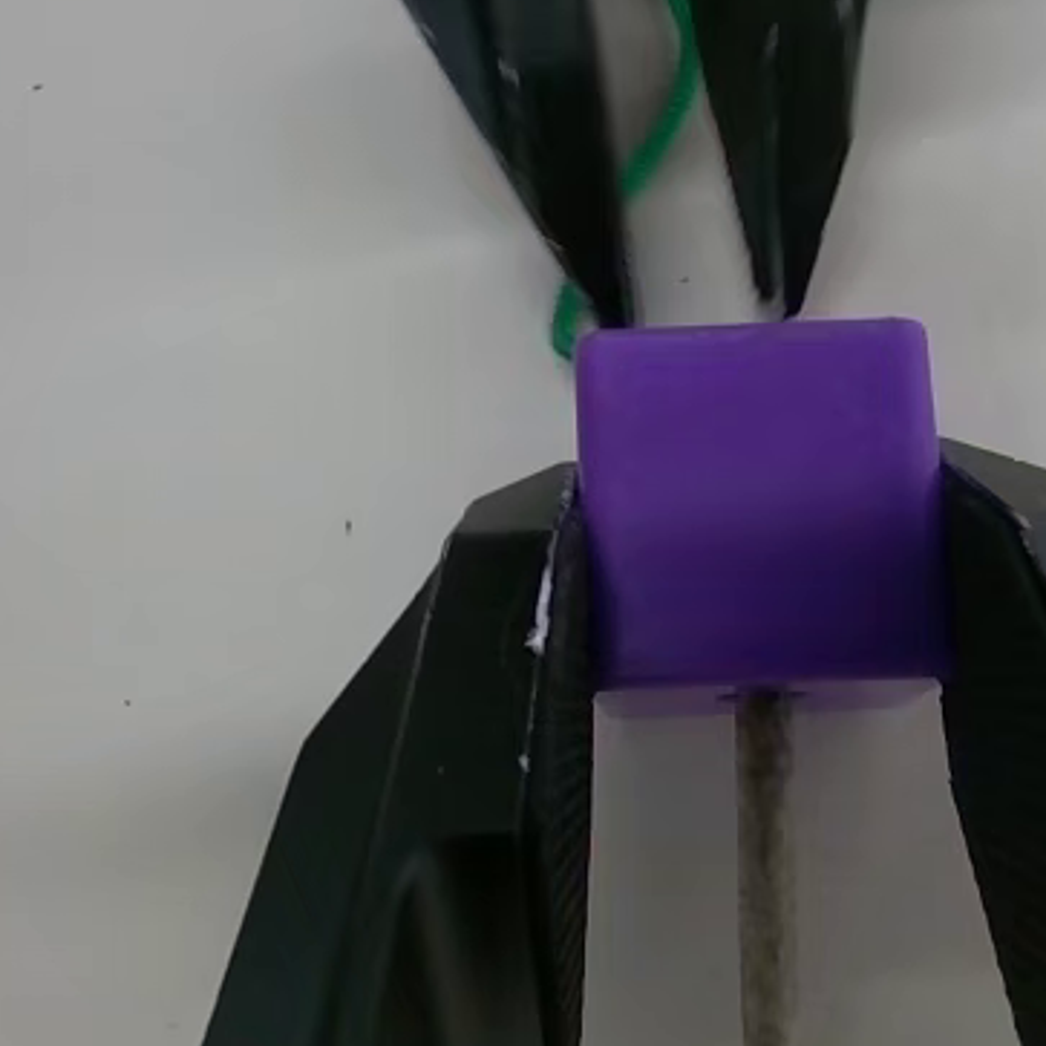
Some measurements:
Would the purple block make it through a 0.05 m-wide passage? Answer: yep
